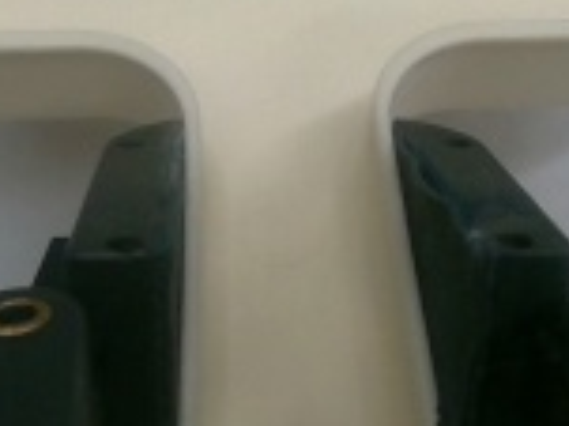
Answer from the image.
* **front-most of the surface at (x=43, y=393), the surface at (x=431, y=216):** The surface at (x=43, y=393)
* **which nearer the surface at (x=442, y=375) vs the surface at (x=295, y=265):** The surface at (x=442, y=375)
* **depth reading for the surface at (x=20, y=194):** 18.1 centimeters
* **the surface at (x=427, y=81) depth (from camera):** 10.7 centimeters
* **depth at the surface at (x=145, y=273):** 7.0 centimeters
* **dist the surface at (x=145, y=273) to the surface at (x=20, y=194):** 12.1 centimeters
* **the surface at (x=427, y=81) distance from the surface at (x=43, y=393):** 6.8 centimeters
